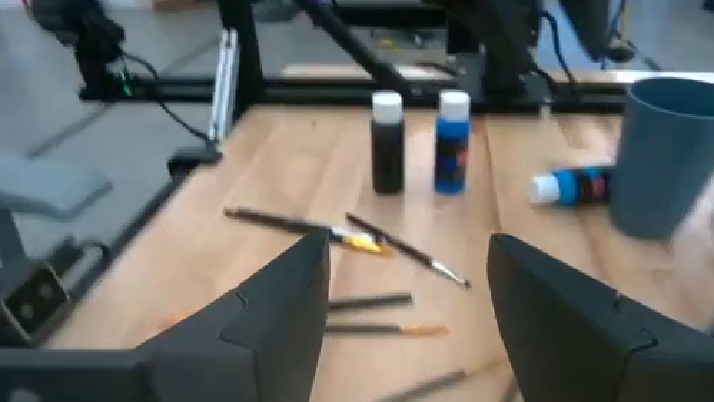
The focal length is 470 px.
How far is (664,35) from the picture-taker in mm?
3515

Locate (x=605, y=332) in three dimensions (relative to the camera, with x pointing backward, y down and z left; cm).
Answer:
(-6.2, 1.8, -3.4)

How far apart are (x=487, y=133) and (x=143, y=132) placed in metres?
2.44

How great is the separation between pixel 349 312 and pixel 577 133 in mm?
392

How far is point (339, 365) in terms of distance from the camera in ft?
1.01

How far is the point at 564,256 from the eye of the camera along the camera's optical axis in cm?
38.3

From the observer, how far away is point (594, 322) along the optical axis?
0.212 feet

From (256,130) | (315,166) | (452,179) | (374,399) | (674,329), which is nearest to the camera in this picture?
(674,329)

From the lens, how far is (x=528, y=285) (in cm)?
8.4

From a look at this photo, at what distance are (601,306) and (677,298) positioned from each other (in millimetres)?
344

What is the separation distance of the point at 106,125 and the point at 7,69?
68.44 inches

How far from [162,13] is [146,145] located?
3.06 metres

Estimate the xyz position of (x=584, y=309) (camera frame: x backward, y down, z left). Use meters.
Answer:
(-0.068, 0.016, -0.034)

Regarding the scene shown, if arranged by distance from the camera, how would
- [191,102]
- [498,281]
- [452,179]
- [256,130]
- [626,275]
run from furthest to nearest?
[191,102] > [256,130] > [452,179] > [626,275] > [498,281]

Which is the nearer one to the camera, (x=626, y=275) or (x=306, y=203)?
(x=626, y=275)

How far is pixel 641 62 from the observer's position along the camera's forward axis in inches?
119.36

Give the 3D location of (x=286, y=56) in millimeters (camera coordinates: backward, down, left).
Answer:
(-3226, -1003, 482)

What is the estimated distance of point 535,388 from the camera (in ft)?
0.27

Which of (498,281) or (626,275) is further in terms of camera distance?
(626,275)

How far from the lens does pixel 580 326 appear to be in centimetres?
6.7

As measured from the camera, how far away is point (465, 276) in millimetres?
371

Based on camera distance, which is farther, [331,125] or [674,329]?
[331,125]

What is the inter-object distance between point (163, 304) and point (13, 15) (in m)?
6.50
